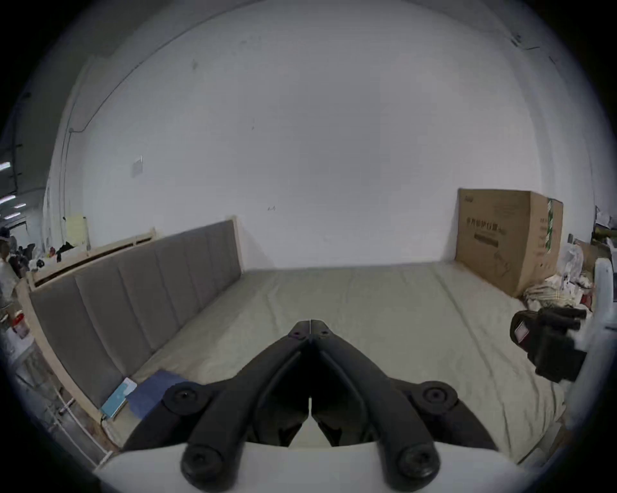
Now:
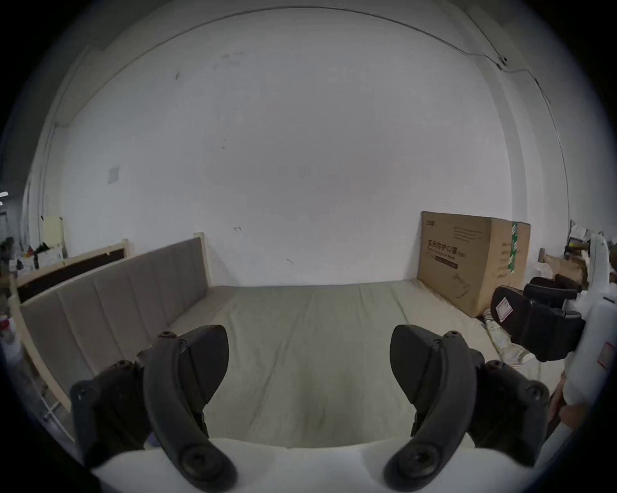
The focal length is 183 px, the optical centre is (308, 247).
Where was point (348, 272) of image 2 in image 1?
[388, 252]
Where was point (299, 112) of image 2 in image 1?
[328, 89]
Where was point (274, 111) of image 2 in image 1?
[302, 90]
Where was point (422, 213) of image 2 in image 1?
[459, 190]
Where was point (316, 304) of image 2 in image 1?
[358, 284]
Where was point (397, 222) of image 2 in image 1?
[435, 199]
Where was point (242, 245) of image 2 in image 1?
[277, 225]
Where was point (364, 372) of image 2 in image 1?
[419, 352]
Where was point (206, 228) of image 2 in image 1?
[237, 211]
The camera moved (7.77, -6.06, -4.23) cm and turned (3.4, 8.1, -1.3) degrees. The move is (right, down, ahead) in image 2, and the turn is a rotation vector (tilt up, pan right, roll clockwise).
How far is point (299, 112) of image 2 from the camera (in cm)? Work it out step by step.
In image 1: (328, 89)
Lens distortion: too large to triangulate
Depth: about 98.2 cm
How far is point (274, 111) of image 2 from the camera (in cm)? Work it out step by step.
In image 1: (302, 90)
Lens distortion: too large to triangulate
Depth: about 97.7 cm
